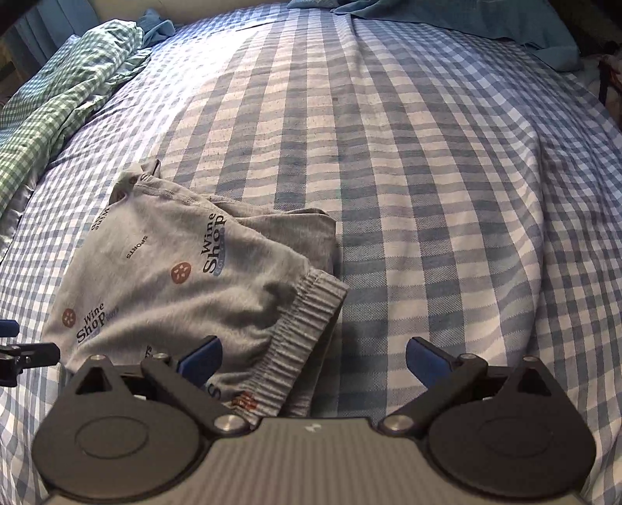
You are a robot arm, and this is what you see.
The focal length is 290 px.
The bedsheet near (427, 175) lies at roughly 25.8 centimeters from the camera.
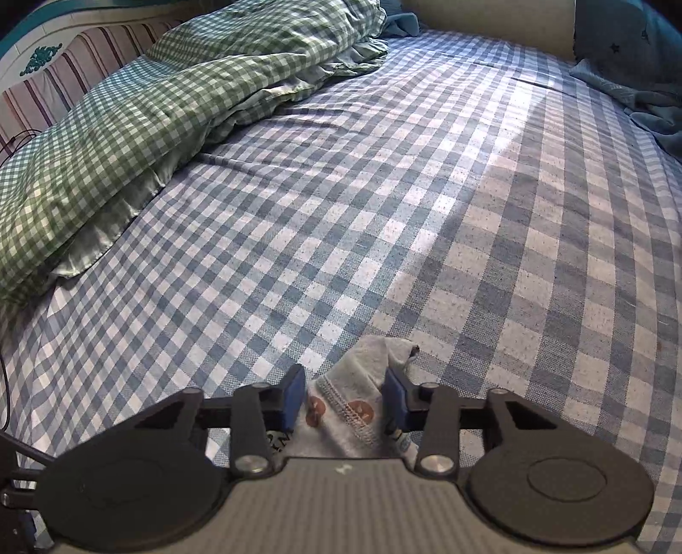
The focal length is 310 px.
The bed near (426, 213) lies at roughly 27.8 centimeters from the camera.
